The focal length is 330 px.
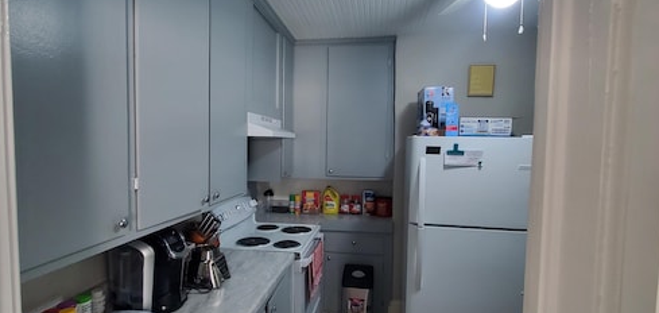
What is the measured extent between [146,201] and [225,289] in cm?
59

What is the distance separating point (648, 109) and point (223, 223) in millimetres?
1999

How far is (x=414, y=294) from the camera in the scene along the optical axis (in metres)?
2.03

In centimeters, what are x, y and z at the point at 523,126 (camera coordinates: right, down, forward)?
(149, -23, 262)

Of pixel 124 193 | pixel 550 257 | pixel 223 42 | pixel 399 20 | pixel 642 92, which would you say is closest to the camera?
pixel 642 92

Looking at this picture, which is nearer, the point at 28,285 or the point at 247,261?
the point at 28,285

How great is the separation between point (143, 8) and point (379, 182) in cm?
235

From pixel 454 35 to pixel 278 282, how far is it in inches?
89.9

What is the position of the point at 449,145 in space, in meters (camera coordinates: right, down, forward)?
(0.72, -0.07, 2.03)

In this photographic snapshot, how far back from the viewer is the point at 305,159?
9.66ft

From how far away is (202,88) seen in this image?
138cm

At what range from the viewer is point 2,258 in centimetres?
35

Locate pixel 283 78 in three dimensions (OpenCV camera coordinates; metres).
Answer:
(-0.37, -0.62, 2.67)

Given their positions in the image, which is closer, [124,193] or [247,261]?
[124,193]

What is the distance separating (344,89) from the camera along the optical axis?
2891 mm

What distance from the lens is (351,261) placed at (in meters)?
2.75

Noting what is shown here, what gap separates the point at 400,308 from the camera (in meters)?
2.69

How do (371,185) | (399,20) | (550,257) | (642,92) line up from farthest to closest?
(371,185), (399,20), (550,257), (642,92)

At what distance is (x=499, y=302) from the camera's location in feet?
6.49

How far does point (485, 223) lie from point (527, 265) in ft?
5.72

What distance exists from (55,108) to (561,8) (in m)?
0.96

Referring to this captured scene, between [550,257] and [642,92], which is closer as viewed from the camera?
[642,92]

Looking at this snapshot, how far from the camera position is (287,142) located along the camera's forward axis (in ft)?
9.29
